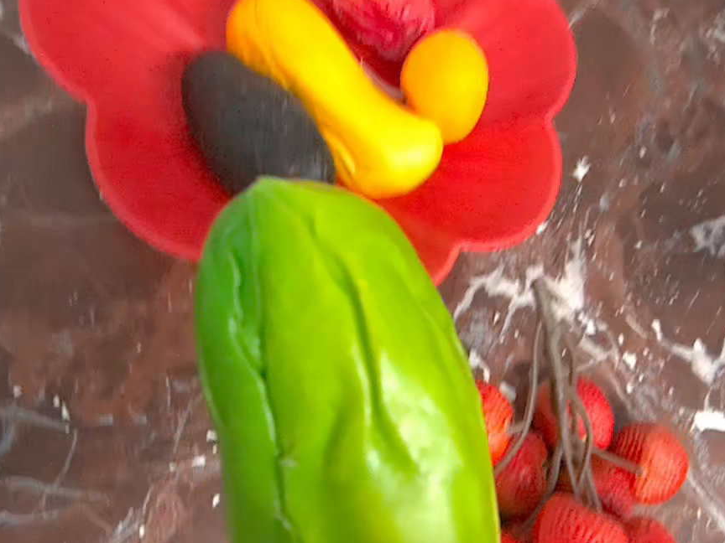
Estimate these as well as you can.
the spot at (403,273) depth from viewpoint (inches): 3
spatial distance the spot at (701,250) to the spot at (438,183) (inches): 7
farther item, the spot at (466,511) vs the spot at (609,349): spot at (609,349)
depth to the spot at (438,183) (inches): 12
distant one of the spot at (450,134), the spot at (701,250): spot at (701,250)
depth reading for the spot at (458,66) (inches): 11
